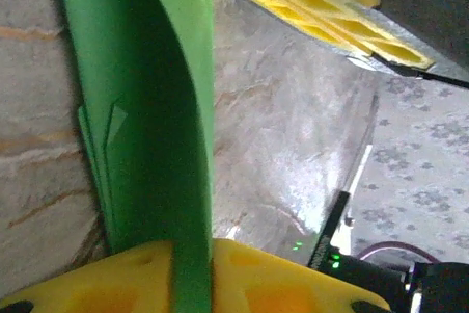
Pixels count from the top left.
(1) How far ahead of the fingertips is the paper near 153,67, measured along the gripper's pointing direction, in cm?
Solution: Around 0.6 centimeters.
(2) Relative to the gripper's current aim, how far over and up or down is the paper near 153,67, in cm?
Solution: 0.7 centimeters to the left, then 4.5 centimeters up.
